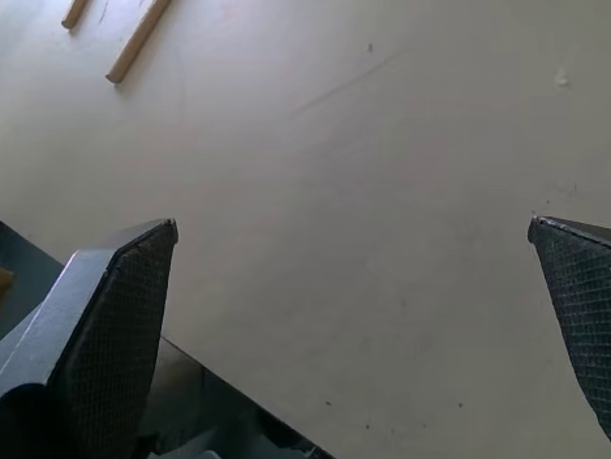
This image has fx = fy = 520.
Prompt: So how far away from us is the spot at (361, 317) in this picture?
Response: Approximately 15.0 centimeters

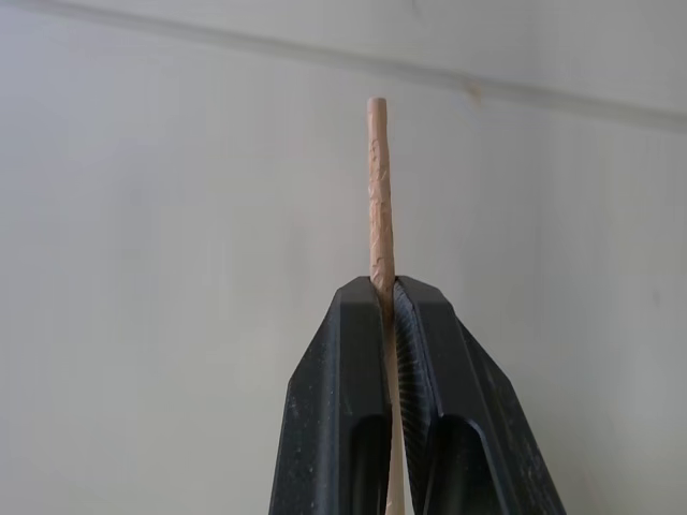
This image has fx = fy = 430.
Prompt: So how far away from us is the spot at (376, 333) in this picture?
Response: Approximately 6.9 centimeters

